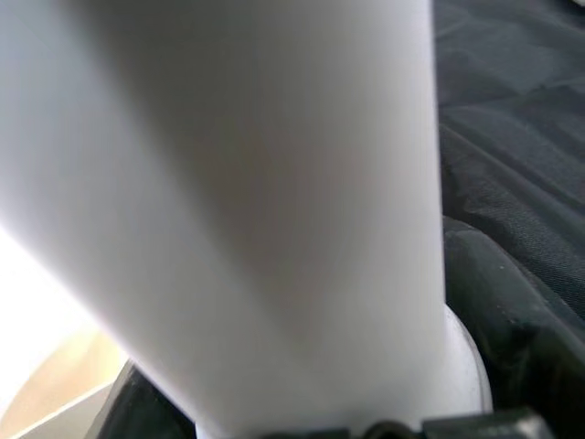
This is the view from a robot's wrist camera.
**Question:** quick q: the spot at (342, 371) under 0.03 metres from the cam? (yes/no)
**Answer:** No.

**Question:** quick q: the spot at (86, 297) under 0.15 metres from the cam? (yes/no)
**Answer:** Yes.

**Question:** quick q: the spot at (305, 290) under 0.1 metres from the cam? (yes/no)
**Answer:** Yes.

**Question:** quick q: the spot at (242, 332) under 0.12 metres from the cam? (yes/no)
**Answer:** Yes.

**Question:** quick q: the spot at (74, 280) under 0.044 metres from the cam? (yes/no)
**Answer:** No.

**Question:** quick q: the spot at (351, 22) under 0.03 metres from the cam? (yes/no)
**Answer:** No.

